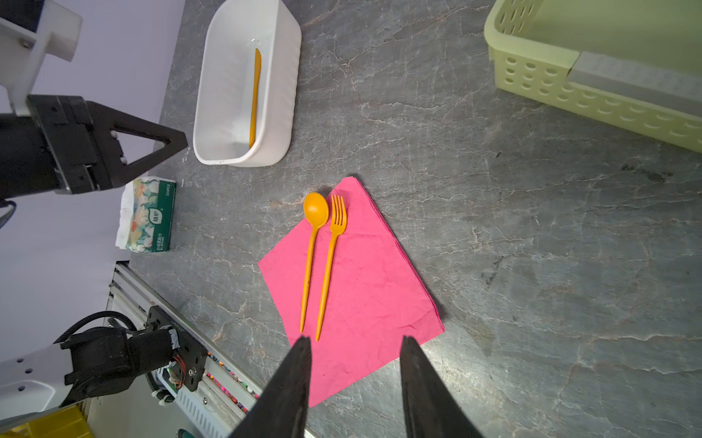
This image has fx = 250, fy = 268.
Operator: Does the camera see the spot at <569, 368> from a shorter distance than the spot at <282, 115>? Write 1 for yes and 0 for no.
Robot: 1
Operator: please estimate depth for the spot at <570, 83>
I need it in mm. Digits only.
Robot: 179
Operator: How far is the spot at <585, 335> from where the picture was taken, in mm? Digits only.
Robot: 201
Operator: What's the distance from my viewpoint to the spot at <545, 327>, in mm? Digits only.
Robot: 214
Operator: In this image, is the spot at <354, 330> over 530 mm away from the camera? Write 1 for yes and 0 for no.
Robot: 0
Operator: Camera-to-spot at <127, 268> range, in mm? Digits only.
Robot: 615
